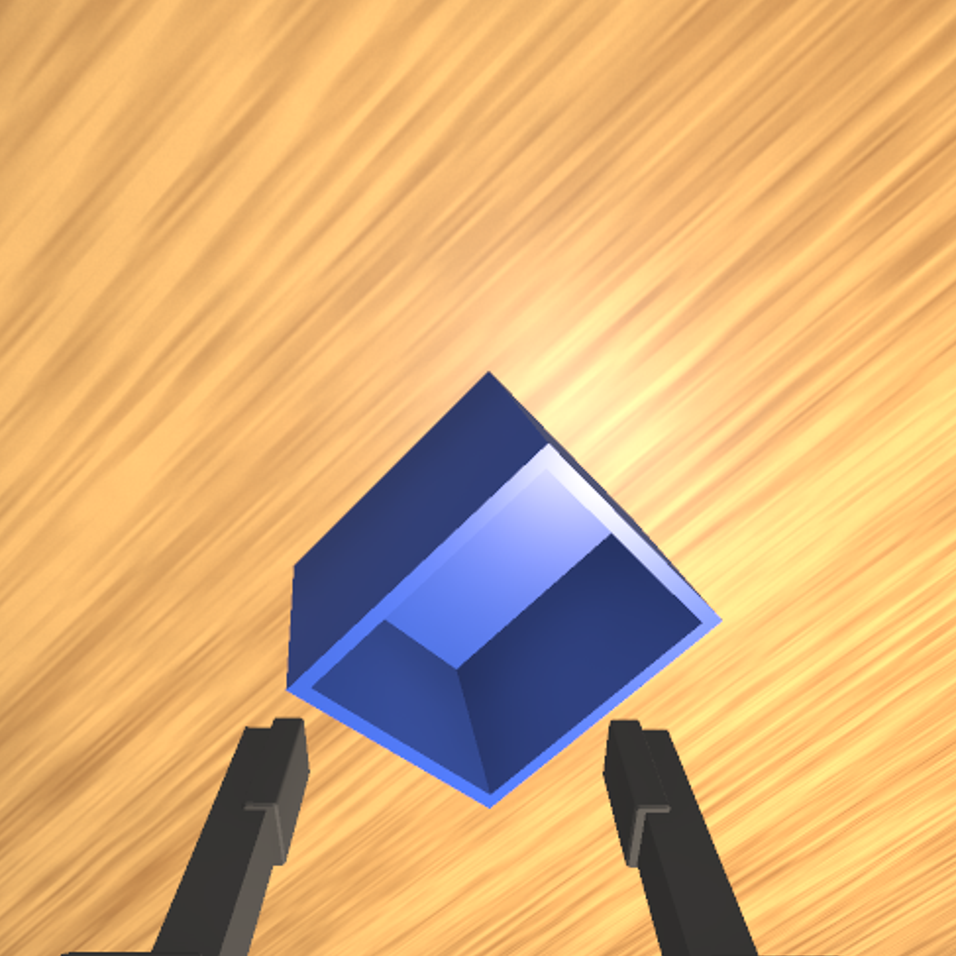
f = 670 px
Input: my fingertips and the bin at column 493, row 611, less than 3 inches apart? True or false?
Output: false
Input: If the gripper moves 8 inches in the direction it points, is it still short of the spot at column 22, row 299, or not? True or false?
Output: false
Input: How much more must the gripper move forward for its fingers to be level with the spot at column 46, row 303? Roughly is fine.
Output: The spot at column 46, row 303 is 3 inches ahead.
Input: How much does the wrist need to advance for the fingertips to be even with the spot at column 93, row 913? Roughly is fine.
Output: Looks like 4 inches.
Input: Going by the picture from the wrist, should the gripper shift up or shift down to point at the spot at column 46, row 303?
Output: Up in the wrist-cam view.
